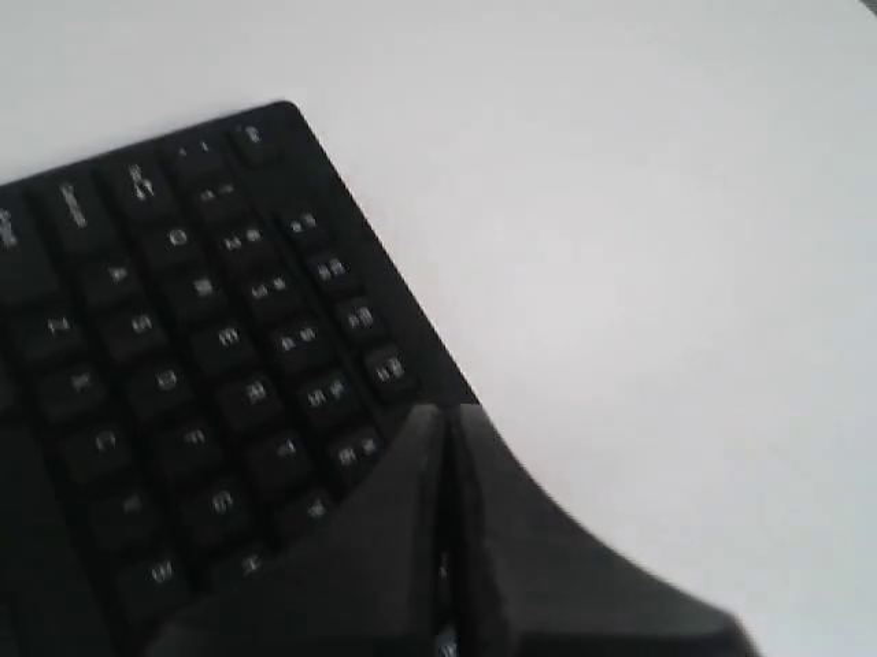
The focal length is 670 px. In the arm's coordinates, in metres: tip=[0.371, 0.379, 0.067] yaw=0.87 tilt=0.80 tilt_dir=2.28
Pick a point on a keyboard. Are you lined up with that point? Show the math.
Keyboard: pixel (221, 349)
Spot straight below the gripper: (386, 537)
Offset right in the picture ≈ -0.051 m
Offset up in the picture ≈ 0.047 m
Picture right, in the arm's axes = (cos(yaw), sin(yaw)) = (cos(0.87), sin(0.87)) = (0.645, 0.764)
Picture up, in the arm's axes = (-sin(yaw), cos(yaw)) = (-0.764, 0.645)
Move = offset right × picture right + offset up × picture up = -0.051 × (0.645, 0.764) + 0.047 × (-0.764, 0.645) = (-0.069, -0.009) m
Goal = tip + move = (0.371, 0.379) + (-0.069, -0.009) = (0.302, 0.370) m
Distance to move = √((-0.069)² + (-0.009)²) = 0.070 m
Lined up (within 0.02 m)? 0.070 ≥ 0.02, so no
